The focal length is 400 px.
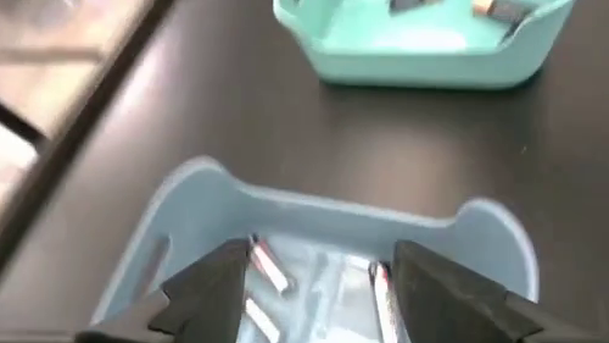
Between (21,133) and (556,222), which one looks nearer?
(556,222)

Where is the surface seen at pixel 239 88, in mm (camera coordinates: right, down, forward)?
(-67, -84, 403)

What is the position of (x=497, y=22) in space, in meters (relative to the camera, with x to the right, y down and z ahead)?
(0.161, -0.124, 0.343)

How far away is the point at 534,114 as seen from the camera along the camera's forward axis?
29.3 cm

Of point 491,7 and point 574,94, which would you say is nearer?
point 574,94

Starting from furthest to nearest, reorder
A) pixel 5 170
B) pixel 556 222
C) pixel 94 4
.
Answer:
pixel 94 4, pixel 5 170, pixel 556 222

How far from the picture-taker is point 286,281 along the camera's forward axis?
27.3cm

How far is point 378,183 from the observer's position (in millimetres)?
298

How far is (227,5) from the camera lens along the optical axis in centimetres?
49.2

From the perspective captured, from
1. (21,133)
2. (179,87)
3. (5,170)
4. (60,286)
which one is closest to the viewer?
(60,286)

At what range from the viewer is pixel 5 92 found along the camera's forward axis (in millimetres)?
2530

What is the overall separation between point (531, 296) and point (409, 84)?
0.21 meters

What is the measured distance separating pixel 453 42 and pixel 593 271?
0.677 ft

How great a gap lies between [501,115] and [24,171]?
0.47 metres

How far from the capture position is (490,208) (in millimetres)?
181

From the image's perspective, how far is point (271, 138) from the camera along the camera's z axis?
35.4 centimetres

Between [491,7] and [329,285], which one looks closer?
[329,285]

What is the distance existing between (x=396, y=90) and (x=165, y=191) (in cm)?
20.8

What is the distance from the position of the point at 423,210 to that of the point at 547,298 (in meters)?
0.09

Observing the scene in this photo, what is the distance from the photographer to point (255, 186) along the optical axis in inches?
13.01

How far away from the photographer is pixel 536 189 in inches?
10.35

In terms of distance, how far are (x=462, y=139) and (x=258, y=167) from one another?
16.2cm

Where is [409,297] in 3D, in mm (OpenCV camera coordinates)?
(25, 30, 94)
